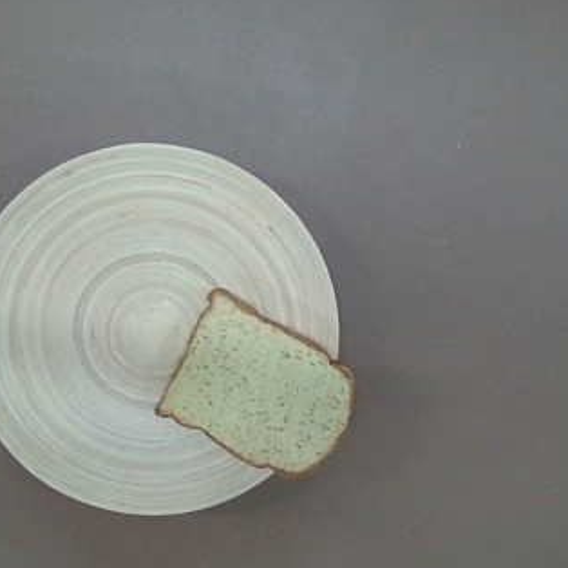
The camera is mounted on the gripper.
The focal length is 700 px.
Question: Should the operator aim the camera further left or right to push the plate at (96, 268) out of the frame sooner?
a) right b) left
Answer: a

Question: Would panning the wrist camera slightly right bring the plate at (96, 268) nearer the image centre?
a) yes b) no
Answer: b

